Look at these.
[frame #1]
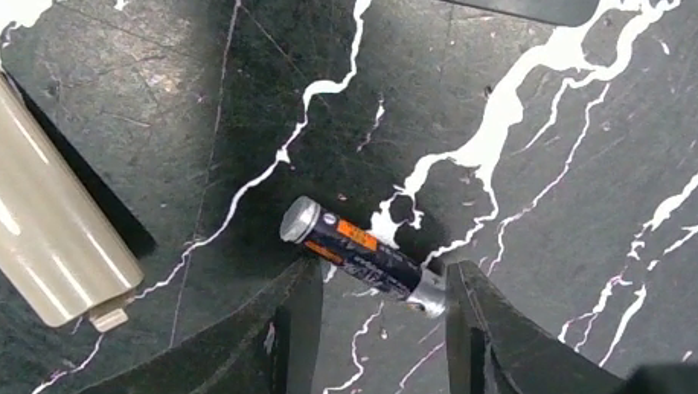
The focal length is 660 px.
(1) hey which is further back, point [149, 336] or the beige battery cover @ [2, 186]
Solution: point [149, 336]
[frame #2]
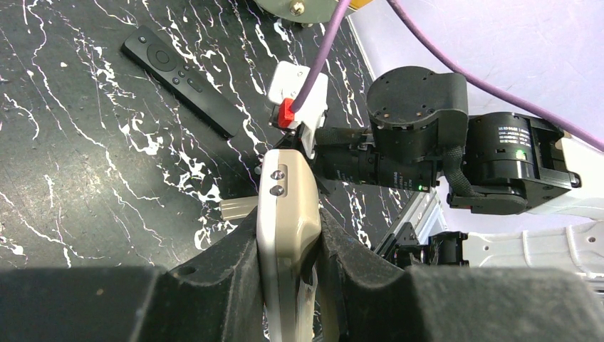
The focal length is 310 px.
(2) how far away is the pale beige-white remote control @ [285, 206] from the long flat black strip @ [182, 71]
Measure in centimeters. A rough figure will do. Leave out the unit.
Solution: 30
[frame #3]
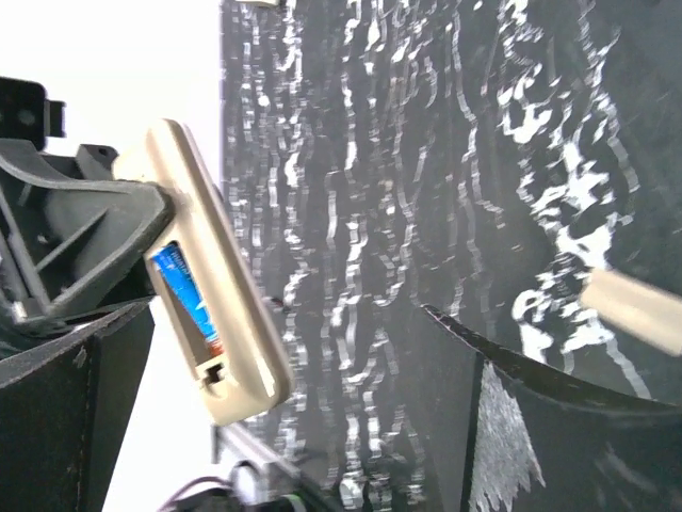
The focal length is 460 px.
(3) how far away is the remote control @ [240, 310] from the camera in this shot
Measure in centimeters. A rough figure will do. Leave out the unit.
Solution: 18
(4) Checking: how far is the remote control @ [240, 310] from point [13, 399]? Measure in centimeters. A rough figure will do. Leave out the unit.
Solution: 11
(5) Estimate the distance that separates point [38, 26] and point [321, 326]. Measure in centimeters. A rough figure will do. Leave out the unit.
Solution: 61
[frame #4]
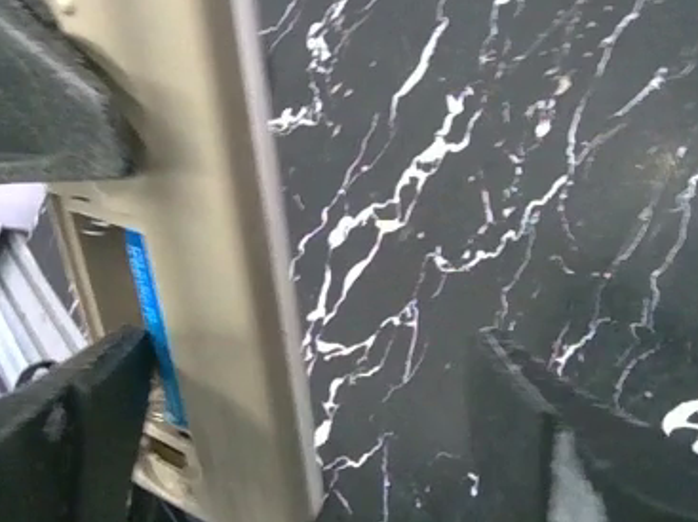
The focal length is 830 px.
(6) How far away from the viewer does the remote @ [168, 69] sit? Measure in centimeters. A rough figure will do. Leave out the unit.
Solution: 11
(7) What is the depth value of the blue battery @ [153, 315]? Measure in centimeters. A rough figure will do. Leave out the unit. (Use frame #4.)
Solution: 14
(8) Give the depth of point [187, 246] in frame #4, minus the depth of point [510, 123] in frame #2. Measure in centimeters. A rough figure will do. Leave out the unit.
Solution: -12
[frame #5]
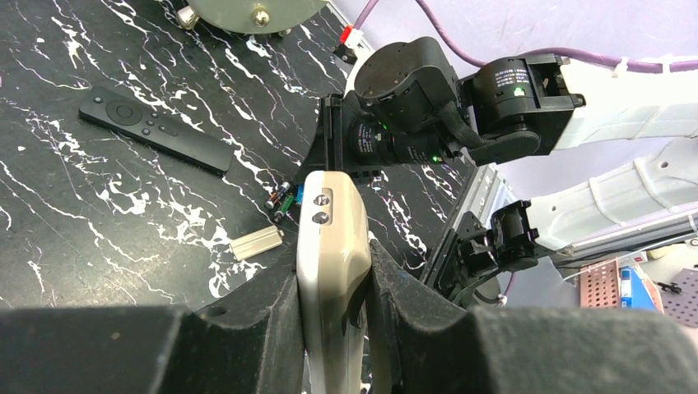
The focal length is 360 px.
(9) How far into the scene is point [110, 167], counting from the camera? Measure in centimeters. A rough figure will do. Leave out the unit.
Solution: 34
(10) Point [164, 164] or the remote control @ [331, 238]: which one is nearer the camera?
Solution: remote control @ [331, 238]
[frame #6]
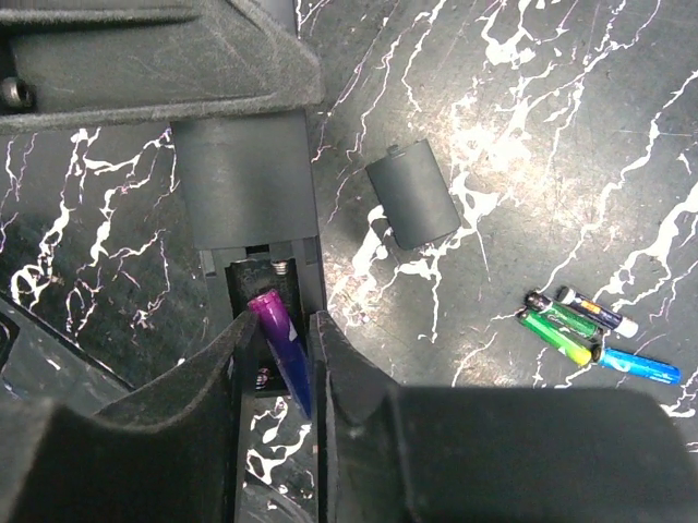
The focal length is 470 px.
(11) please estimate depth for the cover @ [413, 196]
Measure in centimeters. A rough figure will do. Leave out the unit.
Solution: 28
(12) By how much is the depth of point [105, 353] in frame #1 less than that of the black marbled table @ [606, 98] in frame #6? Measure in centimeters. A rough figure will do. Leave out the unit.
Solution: 10
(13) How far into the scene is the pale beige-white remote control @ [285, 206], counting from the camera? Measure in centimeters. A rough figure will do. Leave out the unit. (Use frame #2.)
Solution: 10
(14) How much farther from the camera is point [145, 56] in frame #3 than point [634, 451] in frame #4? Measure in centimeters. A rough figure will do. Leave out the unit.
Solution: 64
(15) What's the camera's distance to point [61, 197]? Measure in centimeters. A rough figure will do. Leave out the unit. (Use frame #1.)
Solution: 14
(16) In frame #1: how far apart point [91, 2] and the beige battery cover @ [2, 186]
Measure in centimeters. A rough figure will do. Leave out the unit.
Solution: 4
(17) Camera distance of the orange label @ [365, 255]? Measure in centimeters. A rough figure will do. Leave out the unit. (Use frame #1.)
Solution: 15
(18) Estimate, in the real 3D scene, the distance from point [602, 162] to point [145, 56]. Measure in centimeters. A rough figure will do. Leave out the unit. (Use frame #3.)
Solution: 71
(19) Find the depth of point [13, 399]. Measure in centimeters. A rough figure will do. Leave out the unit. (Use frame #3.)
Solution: 7
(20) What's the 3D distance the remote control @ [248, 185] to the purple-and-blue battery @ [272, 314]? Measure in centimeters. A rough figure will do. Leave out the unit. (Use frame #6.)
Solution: 4
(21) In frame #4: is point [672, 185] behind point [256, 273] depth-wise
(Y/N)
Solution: Y.
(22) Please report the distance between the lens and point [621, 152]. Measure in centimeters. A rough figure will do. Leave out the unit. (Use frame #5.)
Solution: 65
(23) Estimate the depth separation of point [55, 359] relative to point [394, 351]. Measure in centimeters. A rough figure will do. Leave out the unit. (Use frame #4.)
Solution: 24
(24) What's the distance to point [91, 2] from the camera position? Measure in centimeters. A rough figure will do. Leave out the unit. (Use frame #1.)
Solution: 13
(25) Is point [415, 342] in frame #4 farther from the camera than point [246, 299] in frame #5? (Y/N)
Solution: Y.
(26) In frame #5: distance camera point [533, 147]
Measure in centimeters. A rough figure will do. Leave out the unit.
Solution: 29
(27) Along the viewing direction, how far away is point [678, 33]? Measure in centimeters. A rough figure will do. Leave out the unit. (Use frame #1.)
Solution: 14
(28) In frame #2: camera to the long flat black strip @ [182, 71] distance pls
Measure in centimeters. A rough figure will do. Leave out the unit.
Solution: 35
